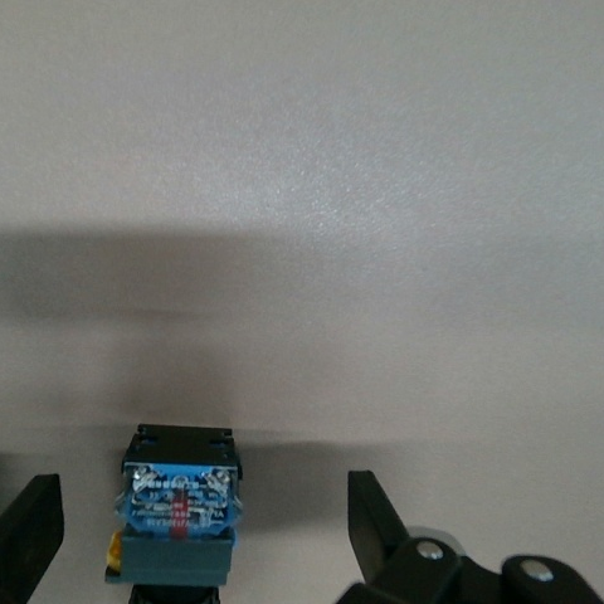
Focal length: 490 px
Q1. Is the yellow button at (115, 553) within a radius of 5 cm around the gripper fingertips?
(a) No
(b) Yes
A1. b

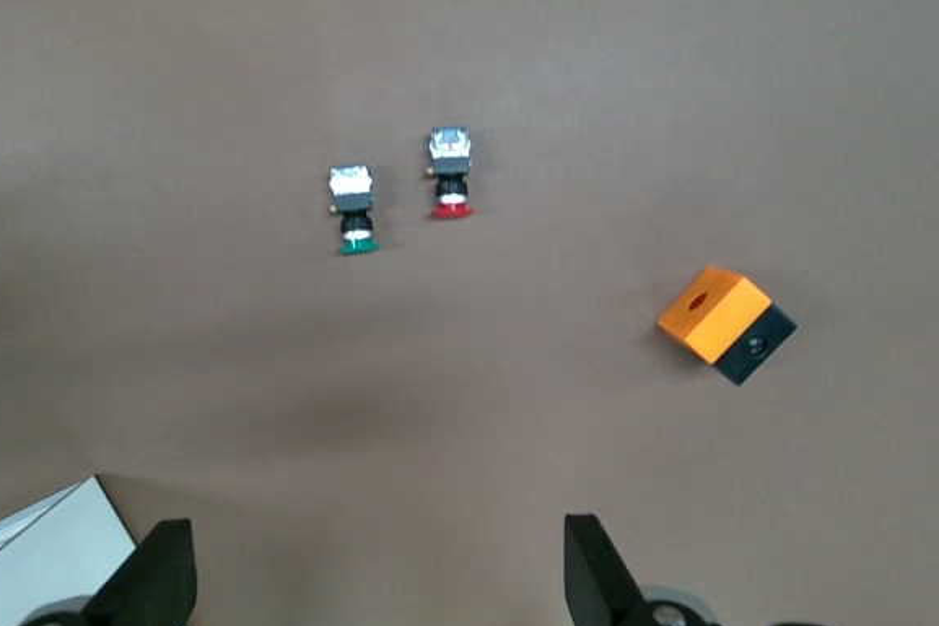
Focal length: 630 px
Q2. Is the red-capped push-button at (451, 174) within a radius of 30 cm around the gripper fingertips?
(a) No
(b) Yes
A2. a

